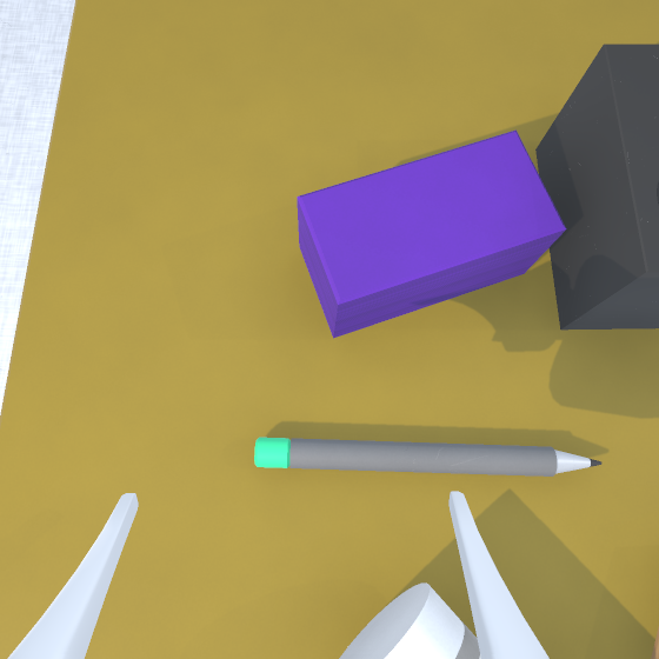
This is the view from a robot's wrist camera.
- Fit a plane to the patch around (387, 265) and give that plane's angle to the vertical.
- around 90°
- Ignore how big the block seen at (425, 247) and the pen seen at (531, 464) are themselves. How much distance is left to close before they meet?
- around 4.0 centimeters
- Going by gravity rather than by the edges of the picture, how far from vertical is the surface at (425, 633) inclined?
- around 57°
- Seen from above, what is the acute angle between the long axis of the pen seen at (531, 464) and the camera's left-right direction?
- around 2°
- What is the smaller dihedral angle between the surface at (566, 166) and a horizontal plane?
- around 90°
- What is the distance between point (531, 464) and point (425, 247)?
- around 8.9 centimeters
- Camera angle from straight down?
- around 16°
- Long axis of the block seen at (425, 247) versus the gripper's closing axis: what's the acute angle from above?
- around 19°
